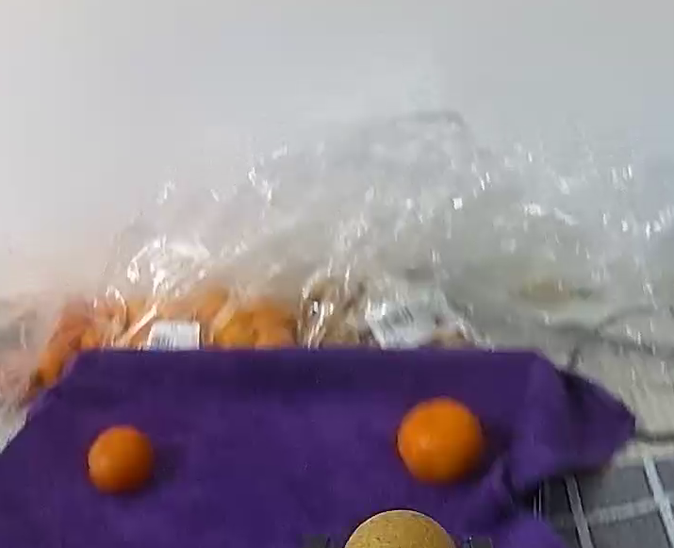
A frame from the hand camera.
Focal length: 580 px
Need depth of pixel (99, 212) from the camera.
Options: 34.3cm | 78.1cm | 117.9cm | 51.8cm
51.8cm
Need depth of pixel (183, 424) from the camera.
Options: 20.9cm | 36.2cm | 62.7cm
36.2cm
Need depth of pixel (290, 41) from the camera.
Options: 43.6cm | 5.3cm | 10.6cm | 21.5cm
43.6cm
